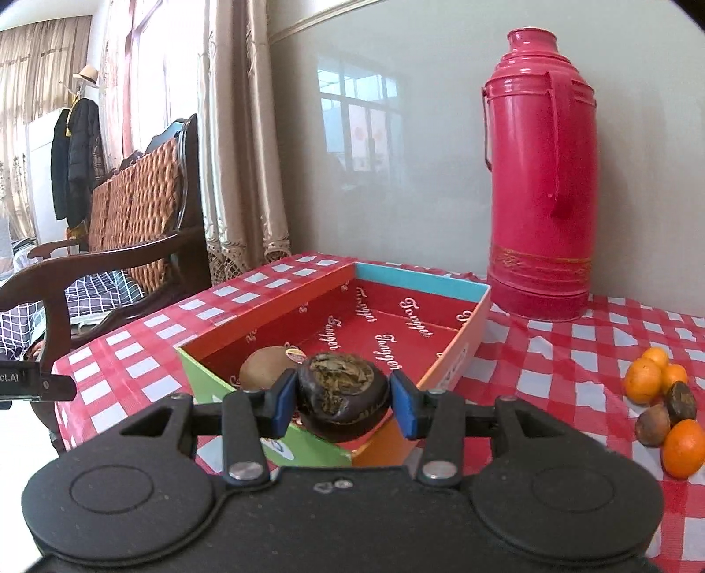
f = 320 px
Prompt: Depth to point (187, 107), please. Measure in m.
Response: approximately 1.057 m

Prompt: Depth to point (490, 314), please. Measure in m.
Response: approximately 0.347 m

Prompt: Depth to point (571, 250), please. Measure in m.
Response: approximately 0.298 m

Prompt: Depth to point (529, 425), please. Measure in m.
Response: approximately 0.074 m

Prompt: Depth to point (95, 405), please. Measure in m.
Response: approximately 0.235 m

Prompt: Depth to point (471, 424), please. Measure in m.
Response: approximately 0.085 m

